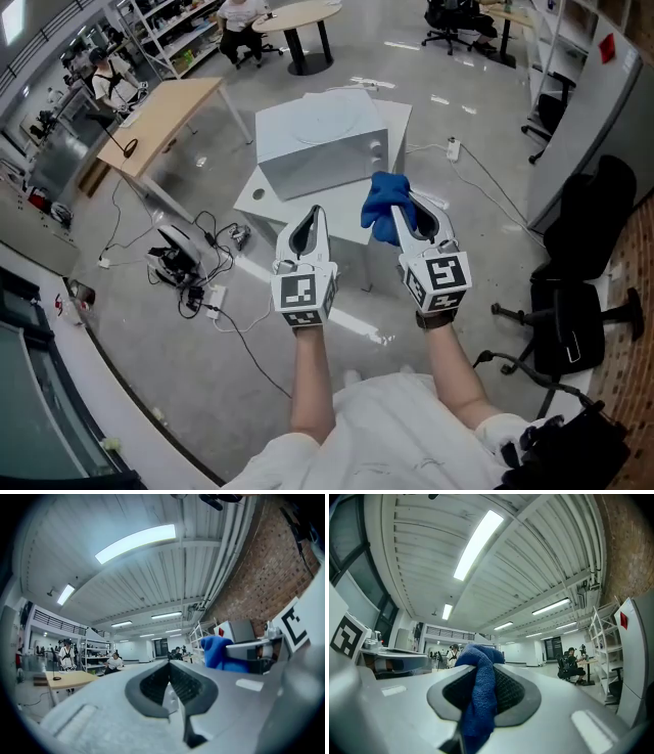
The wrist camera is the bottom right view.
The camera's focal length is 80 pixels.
> Need the farther of the spot at <551, 566> and the spot at <481, 600> from the camera.
spot at <481, 600>
> What's the distance to the spot at <473, 603> from the camera position (cm)? Round it. Just the number.
259
> dist the spot at <551, 566> to the spot at <427, 610> (cm)? Round it. Just the number.
427
> closest to cam between the spot at <500, 560> and the spot at <507, 546>?
spot at <507, 546>
> Check whether the spot at <520, 586> lies at a greater depth than the spot at <427, 610>.
No
> Determine the distance from the spot at <500, 560> to the spot at <473, 603>. Answer in cm. Round it. Just the number.
158
> Estimate how far the spot at <481, 600> lies from the spot at <507, 546> in the physical scene. Answer in cm. Round it. Just the number.
160
